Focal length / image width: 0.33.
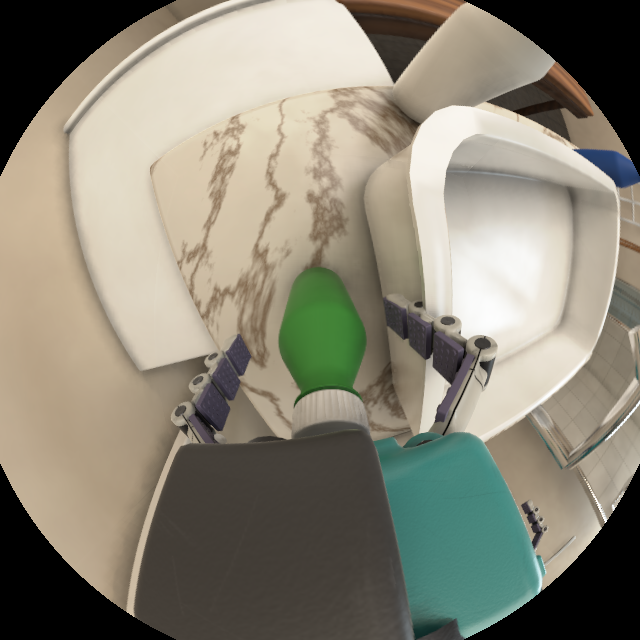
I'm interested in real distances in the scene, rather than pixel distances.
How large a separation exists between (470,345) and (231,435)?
55.0 centimetres

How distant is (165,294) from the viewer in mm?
246

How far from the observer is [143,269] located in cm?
22.6

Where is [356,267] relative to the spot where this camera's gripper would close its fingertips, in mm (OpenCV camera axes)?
(41, -62, 74)

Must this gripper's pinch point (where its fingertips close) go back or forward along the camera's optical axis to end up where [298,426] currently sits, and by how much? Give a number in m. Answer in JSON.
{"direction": "back", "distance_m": 0.078}

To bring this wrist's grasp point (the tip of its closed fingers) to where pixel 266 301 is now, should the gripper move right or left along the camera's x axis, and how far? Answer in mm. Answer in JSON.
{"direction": "left", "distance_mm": 60}

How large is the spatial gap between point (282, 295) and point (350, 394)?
173mm

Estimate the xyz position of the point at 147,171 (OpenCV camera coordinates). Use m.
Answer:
(-0.232, -0.199, 0.164)

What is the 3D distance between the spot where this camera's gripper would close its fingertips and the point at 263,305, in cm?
11.3

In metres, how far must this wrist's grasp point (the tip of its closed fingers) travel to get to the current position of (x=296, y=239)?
0.109

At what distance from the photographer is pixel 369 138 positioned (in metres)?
0.159

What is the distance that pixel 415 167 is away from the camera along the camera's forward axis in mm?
73

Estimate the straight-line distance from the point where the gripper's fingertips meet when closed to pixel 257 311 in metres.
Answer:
0.119

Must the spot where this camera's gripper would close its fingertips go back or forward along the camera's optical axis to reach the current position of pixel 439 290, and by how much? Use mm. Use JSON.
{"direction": "back", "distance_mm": 49}

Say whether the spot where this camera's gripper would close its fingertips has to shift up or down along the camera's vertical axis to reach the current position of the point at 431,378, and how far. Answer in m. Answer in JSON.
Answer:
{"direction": "down", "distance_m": 0.036}

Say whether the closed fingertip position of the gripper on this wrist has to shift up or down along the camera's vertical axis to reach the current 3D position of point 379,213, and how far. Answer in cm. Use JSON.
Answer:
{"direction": "up", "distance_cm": 9.2}

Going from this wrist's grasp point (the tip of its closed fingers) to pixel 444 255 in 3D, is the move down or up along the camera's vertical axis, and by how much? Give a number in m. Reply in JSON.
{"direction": "up", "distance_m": 0.038}

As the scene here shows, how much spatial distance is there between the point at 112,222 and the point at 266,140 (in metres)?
0.267

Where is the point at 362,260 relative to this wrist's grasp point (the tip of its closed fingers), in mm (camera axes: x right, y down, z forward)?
(47, -70, 71)

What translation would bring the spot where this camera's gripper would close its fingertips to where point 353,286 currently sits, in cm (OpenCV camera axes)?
(3.9, -4.3, 8.4)
